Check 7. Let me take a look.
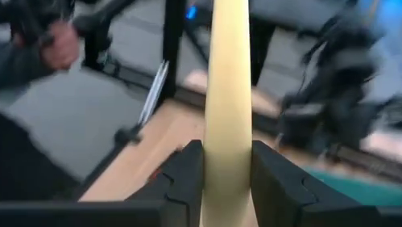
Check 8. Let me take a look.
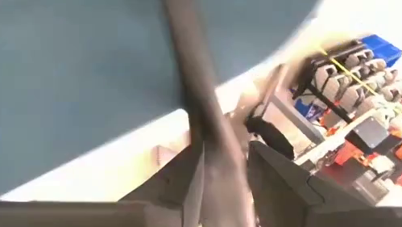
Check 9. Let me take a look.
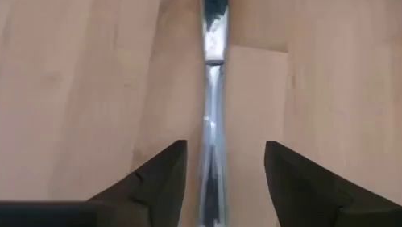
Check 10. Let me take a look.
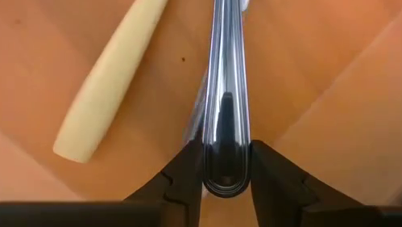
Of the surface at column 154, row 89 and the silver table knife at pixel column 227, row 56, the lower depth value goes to the silver table knife at pixel column 227, row 56.
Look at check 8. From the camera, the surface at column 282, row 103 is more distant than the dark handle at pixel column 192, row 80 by 2.467 m.
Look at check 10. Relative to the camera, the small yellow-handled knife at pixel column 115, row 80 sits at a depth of 0.122 m.
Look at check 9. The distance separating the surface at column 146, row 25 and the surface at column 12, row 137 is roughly 0.109 m.
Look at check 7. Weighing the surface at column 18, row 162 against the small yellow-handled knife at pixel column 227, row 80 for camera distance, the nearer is the small yellow-handled knife at pixel column 227, row 80.
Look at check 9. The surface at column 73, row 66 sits 0.171 m from the camera.
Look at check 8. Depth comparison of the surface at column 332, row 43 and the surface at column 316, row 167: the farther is the surface at column 332, row 43.
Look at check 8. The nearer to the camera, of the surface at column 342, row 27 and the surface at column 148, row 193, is the surface at column 148, row 193.
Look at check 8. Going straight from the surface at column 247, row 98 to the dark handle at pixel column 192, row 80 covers 2.278 m.
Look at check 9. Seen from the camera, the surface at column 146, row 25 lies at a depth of 0.178 m.
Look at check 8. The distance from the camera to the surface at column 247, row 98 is 2.362 m.
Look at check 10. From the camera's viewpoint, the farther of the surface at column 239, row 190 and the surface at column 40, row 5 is the surface at column 40, row 5.
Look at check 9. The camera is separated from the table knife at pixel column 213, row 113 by 0.167 m.
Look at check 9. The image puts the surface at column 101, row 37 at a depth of 0.175 m.
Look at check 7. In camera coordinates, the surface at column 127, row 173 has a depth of 0.531 m.
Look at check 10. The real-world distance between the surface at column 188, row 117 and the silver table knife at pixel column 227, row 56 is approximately 0.044 m.
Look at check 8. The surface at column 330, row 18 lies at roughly 2.138 m from the camera.
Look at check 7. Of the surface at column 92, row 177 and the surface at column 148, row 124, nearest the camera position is the surface at column 92, row 177.
